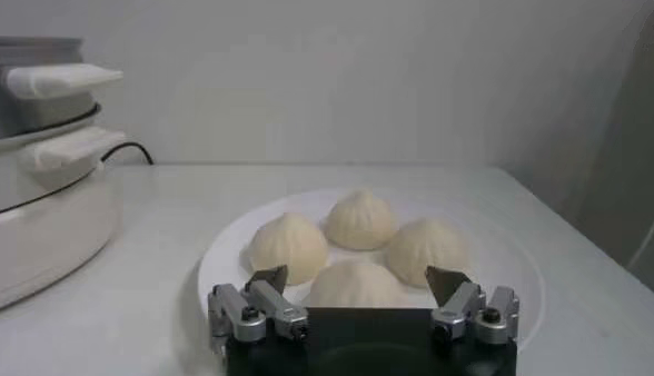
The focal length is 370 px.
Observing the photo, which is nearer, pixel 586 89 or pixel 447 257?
pixel 447 257

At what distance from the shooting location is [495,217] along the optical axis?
49.5 cm

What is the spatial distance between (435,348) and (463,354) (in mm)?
10

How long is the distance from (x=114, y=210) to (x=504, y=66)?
0.622 meters

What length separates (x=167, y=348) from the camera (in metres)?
0.293

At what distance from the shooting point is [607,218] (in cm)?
70.9

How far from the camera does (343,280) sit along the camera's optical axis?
279 mm

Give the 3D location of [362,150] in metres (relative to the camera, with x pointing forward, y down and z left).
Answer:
(0.670, -0.069, -0.065)

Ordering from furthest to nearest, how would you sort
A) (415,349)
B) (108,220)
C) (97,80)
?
(108,220) → (97,80) → (415,349)

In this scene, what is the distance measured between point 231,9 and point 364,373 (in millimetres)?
601

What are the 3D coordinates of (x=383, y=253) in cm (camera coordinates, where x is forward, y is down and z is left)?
(40.7, 7.3, -6.3)

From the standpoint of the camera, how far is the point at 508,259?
0.360 m

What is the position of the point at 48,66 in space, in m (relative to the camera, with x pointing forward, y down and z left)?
(0.311, -0.102, 0.232)

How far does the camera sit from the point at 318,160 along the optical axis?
0.679 metres

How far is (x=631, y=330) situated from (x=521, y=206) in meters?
0.244

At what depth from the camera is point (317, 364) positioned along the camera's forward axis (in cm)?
12.8

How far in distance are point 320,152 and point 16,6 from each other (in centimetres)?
54.2

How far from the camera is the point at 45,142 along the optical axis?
1.031 ft

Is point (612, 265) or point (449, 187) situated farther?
point (449, 187)

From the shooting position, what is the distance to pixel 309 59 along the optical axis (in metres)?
0.610

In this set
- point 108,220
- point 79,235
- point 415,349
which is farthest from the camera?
point 108,220

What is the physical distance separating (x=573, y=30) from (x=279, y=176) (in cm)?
54.7

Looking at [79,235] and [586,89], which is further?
[586,89]
